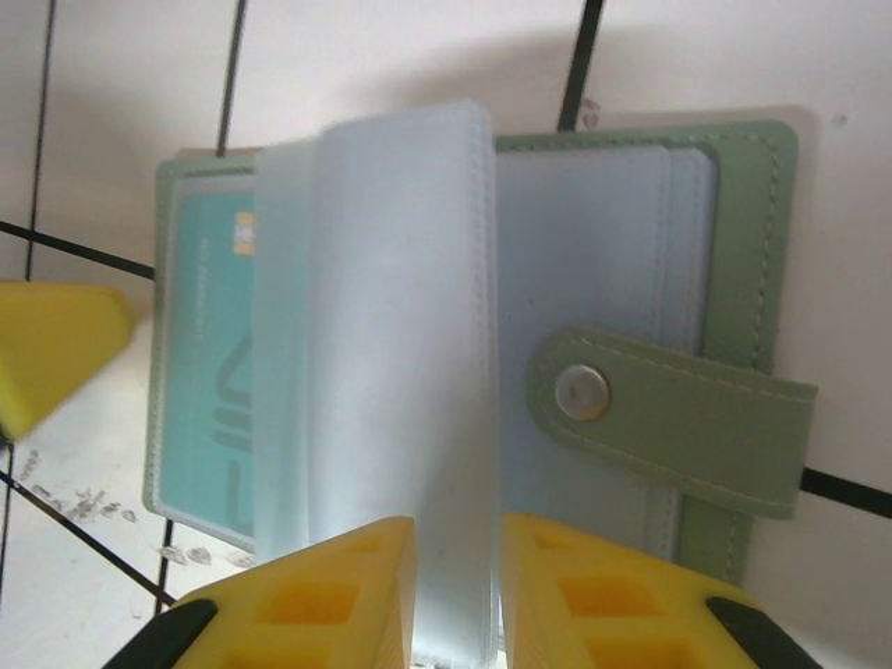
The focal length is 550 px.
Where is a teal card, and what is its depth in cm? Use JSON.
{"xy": [202, 378], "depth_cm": 14.6}
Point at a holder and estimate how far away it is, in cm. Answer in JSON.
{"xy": [739, 237], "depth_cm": 9.4}
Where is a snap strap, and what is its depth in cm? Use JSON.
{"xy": [655, 410], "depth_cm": 9.7}
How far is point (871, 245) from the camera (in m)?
0.09
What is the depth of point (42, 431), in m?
0.21
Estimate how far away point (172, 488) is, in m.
0.15
